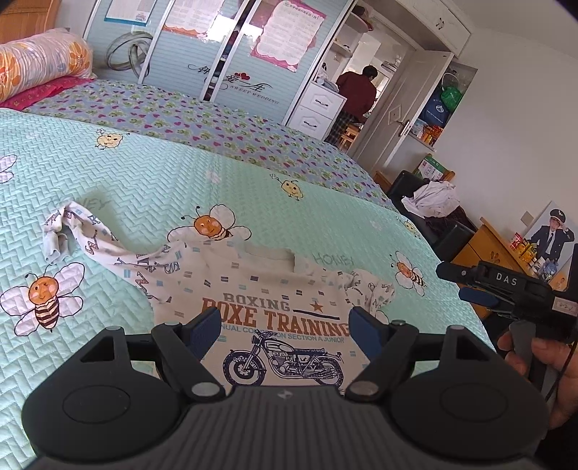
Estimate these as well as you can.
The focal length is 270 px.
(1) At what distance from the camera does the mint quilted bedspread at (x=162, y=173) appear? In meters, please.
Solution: 0.58
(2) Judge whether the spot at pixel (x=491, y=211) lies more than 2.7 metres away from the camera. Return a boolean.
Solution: False
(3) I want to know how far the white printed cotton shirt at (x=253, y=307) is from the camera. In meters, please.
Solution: 0.40
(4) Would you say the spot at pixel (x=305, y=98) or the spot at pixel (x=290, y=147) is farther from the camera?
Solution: spot at pixel (x=305, y=98)
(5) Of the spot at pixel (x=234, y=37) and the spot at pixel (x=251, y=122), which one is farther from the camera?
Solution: spot at pixel (x=234, y=37)
